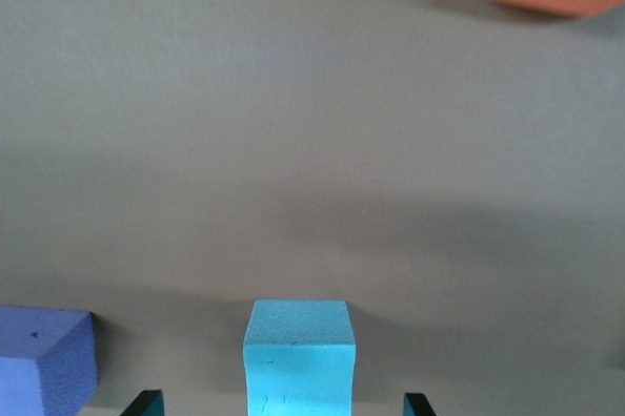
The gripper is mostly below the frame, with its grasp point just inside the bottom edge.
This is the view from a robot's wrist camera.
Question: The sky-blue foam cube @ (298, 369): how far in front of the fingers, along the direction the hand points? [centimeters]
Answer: 4.9

